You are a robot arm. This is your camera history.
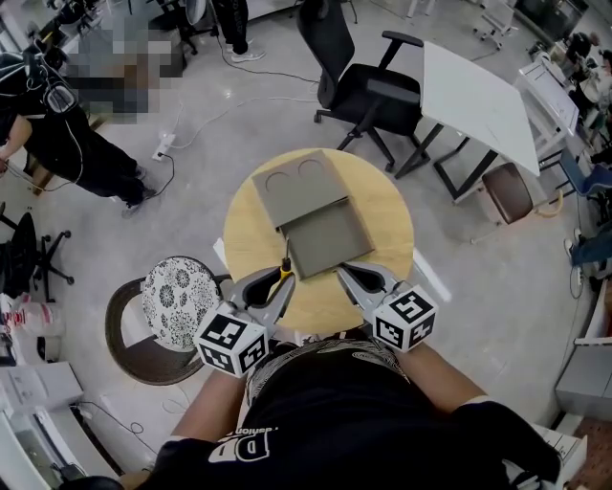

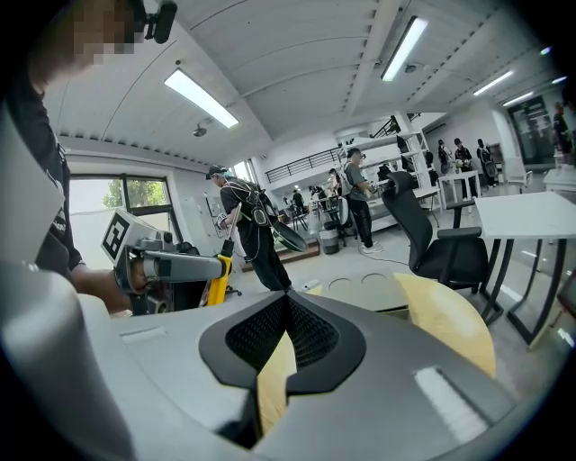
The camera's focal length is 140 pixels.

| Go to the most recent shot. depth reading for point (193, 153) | 2.46 meters. |
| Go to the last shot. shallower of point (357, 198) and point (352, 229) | Point (357, 198). |
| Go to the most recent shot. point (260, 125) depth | 2.18 meters. |
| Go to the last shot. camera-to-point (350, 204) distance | 2.08 meters. |
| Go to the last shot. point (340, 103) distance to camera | 2.27 meters. |
